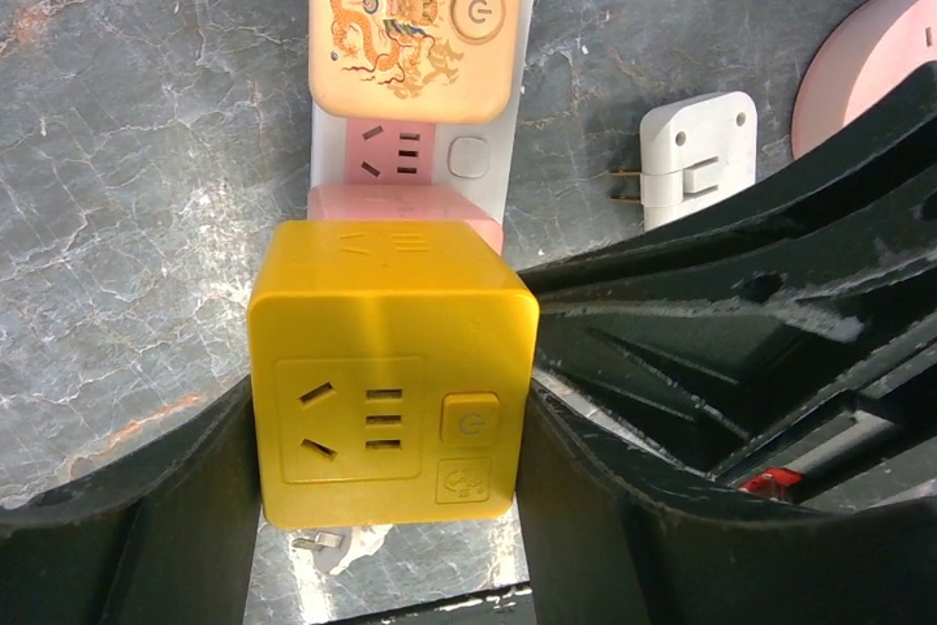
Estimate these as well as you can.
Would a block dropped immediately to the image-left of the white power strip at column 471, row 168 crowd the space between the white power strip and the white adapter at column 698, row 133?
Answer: No
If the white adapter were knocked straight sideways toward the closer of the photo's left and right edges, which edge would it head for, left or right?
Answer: Right
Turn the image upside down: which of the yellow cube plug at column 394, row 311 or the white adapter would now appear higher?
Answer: The yellow cube plug
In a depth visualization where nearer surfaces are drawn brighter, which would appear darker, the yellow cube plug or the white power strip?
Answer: The white power strip
